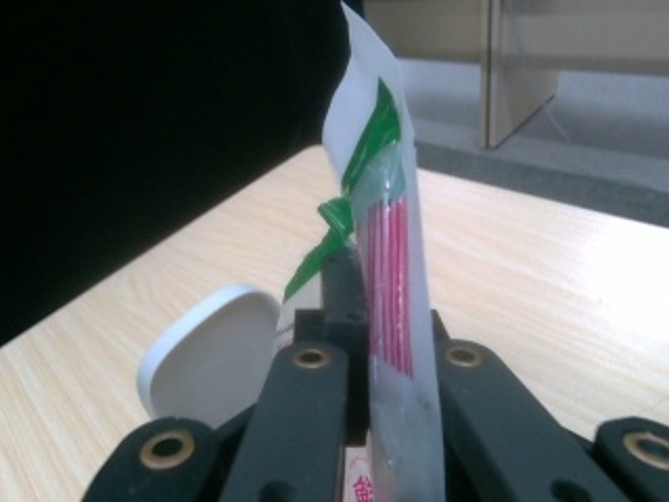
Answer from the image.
I'd like to know the distance between the lid at (212,352) and the bag at (391,252). Round it.
Answer:
Around 0.14 m.
The spot at pixel (394,385) closer than 0.12 m to the lens? (Y/N)
Answer:
Y.
Distance from camera: which is greater, the bag at (391,252) or the lid at (212,352)?
Answer:
The lid.
How far does the spot at pixel (3,214) lie from the point of view of this shot? Round it.
Answer:
Around 0.74 m.
Which one's nearer, the spot at pixel (132,283) or the spot at pixel (157,346)?
Answer:
The spot at pixel (157,346).
